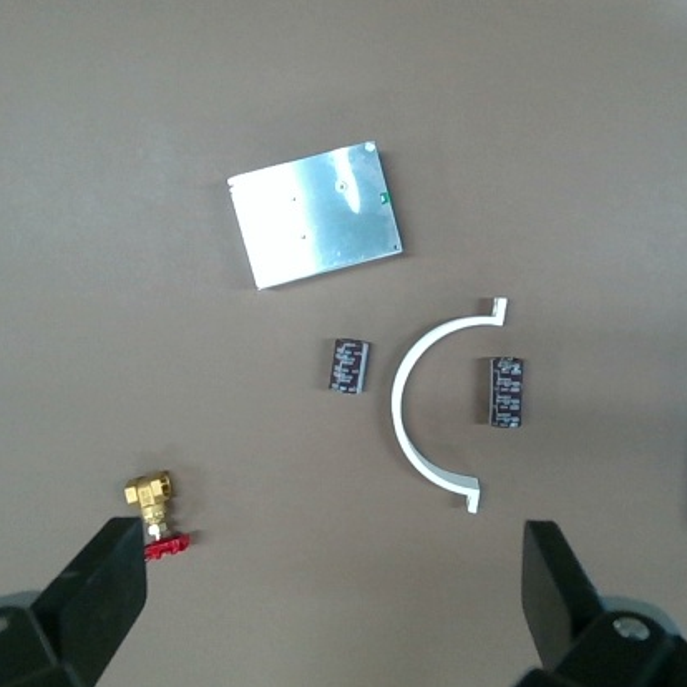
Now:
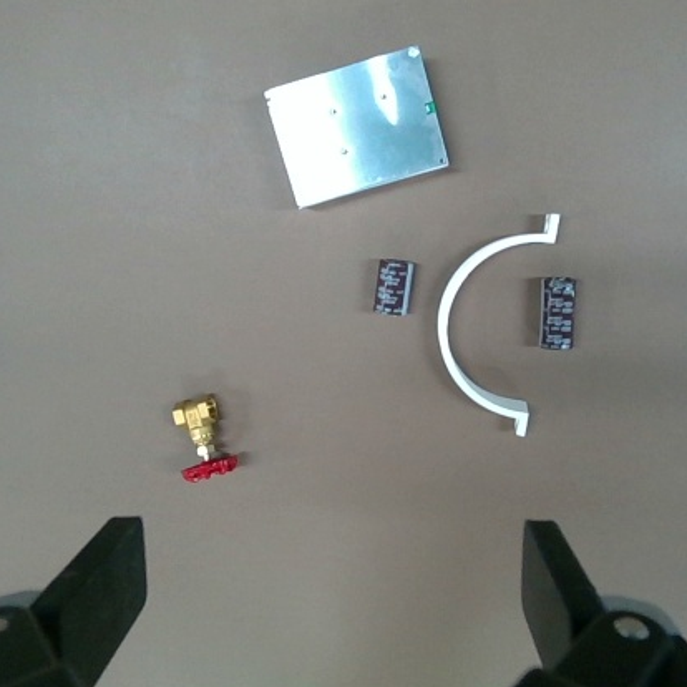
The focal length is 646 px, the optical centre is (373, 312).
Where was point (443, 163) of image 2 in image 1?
[397, 249]
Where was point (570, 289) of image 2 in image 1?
[517, 369]
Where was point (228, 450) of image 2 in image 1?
[180, 529]
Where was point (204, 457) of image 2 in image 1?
[156, 536]
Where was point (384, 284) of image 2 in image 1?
[339, 363]
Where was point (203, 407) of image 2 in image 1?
[156, 484]
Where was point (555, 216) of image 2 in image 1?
[502, 300]
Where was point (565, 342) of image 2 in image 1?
[513, 420]
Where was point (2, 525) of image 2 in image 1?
out of view
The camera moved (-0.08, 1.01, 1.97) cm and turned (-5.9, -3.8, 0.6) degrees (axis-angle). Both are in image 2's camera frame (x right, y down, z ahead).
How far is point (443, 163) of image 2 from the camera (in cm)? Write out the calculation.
Same point in image 1: (397, 249)
Lens distortion: small
With the camera's turn undone = (397, 249) rotated by (5.9, 3.8, -0.6) degrees = (440, 180)
Shift in y = 180 − 163 = 17 px
Pixels from centre = 180 − 312 = -132 px
Depth = (focal length × move down − pixels from centre × move ahead) / shift = (646 × 1.01 − (-132) × 1.97) / 17 = (652.46 − (-260.04)) / 17 = 912.5 / 17 = 53.7 cm
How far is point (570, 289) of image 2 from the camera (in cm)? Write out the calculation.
Same point in image 1: (517, 369)
Lens distortion: small
With the camera's turn undone = (517, 369) rotated by (5.9, 3.8, -0.6) degrees = (562, 301)
Shift in y = 301 − 289 = 12 px
Pixels from centre = 301 − 312 = -11 px
Depth = (focal length × move down − pixels from centre × move ahead) / shift = (646 × 1.01 − (-11) × 1.97) / 12 = (652.46 − (-21.67)) / 12 = 674.13 / 12 = 56.2 cm
